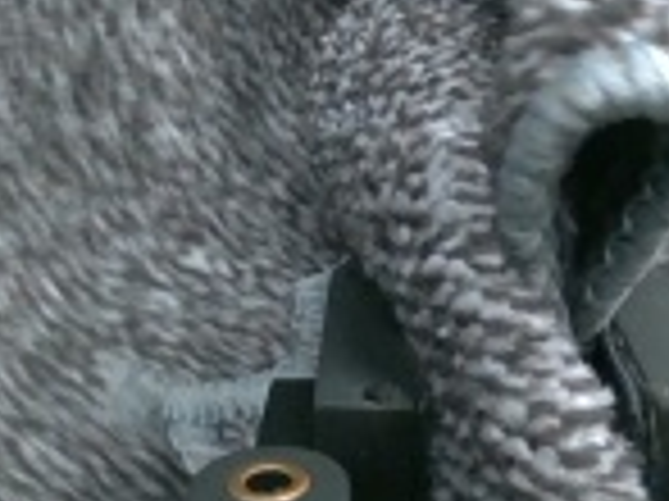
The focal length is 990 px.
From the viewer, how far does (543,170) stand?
0.08 metres

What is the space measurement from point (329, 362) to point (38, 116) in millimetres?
41

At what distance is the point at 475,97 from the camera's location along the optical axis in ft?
0.28

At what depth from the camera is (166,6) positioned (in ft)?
0.33

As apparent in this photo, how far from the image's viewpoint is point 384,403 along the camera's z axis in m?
0.07

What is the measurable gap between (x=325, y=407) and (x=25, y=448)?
0.03 metres

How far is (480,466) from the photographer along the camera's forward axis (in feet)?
0.23

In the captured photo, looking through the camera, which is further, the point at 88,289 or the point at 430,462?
the point at 88,289

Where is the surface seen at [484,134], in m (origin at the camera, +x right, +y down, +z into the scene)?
(0.013, -0.010, 0.081)

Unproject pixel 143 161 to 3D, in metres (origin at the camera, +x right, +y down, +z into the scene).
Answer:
(-0.019, -0.009, 0.100)

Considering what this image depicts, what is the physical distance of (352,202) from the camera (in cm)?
8.7

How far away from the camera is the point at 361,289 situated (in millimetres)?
88

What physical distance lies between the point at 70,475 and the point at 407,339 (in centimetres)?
3.4

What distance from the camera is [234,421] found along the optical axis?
0.304 feet

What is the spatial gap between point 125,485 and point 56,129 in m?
0.04

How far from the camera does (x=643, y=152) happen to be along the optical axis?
81mm

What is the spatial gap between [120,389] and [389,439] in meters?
0.03

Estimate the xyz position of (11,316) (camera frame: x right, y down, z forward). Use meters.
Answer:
(-0.030, 0.006, 0.095)
